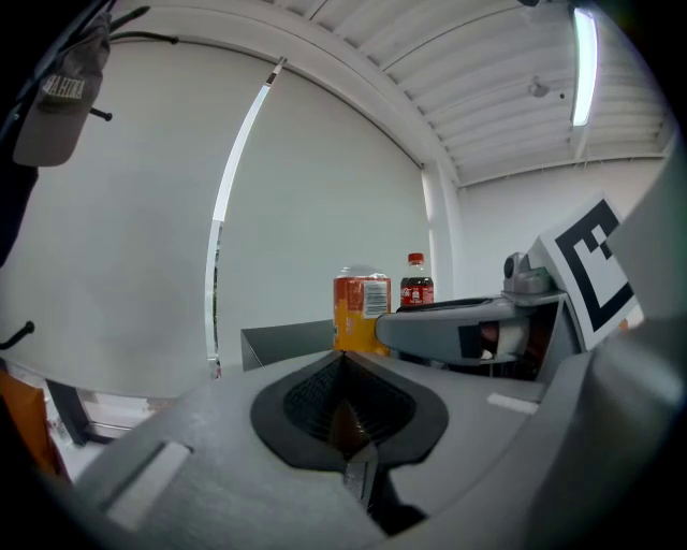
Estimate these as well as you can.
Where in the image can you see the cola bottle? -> (417, 288)
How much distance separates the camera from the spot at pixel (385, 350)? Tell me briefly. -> Maybe 0.156 meters.
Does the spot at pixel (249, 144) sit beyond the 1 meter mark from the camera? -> no
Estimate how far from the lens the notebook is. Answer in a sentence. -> I'd need a view that shows the notebook, and this one doesn't.
